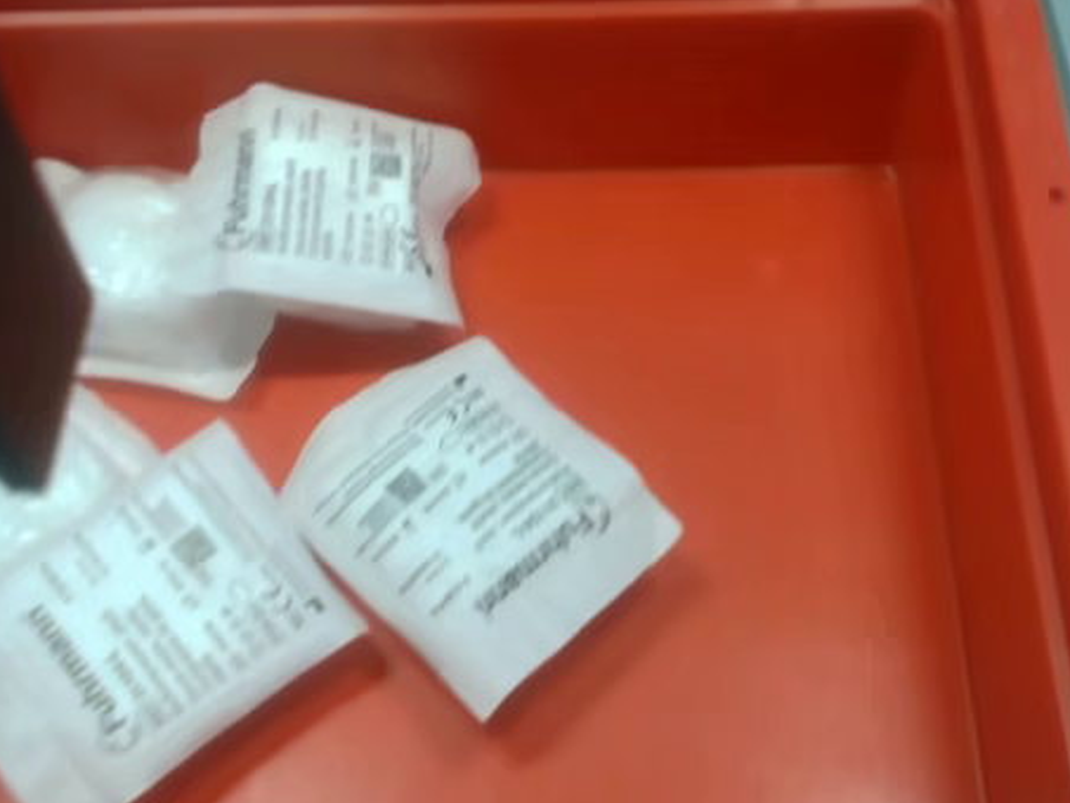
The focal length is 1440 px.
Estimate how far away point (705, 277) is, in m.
0.425
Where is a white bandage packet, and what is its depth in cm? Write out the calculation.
Pixel: (461, 501)
Opposite edges: (372, 605), (564, 417)
Size in pixels = √((564 − 372)² + (605 − 417)²) = 269 px
True size ≈ 6.8 cm
Depth = focal length × true size / size in pixels = 1440 × 6.8 / 269 = 36.4 cm
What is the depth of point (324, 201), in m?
0.391
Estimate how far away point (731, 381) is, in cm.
40.8
